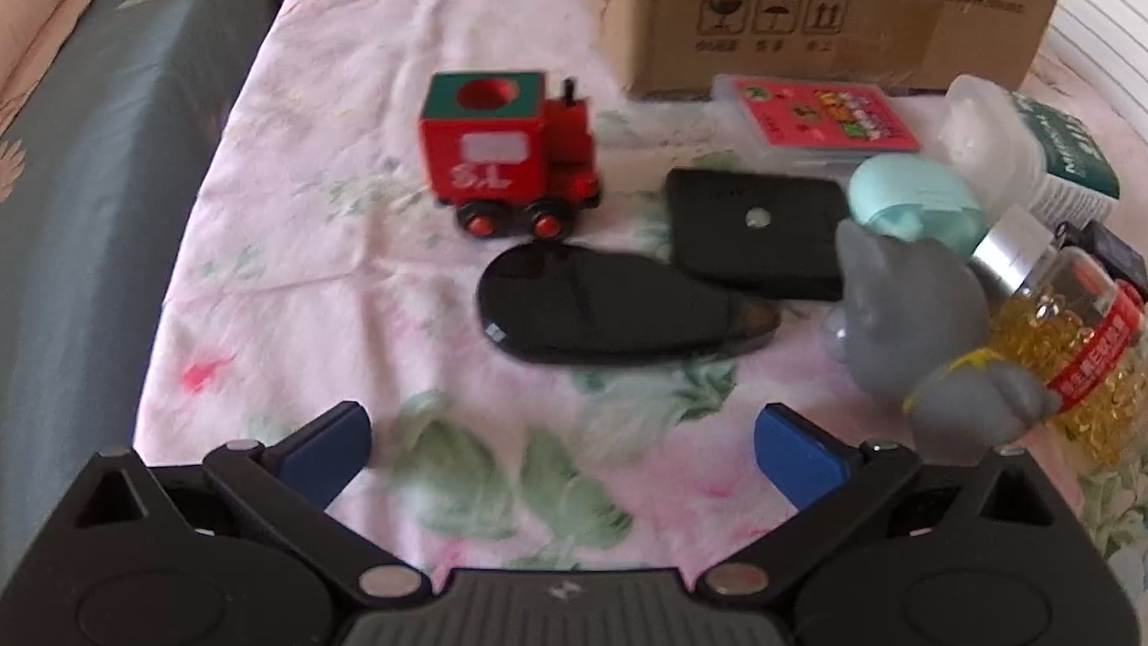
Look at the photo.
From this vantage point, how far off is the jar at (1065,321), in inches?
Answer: 5.2
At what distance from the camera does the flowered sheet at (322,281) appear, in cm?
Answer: 17.9
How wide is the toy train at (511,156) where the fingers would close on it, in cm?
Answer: 5.0
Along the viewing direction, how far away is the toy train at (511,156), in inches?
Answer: 6.4
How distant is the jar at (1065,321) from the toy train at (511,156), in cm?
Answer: 17.8
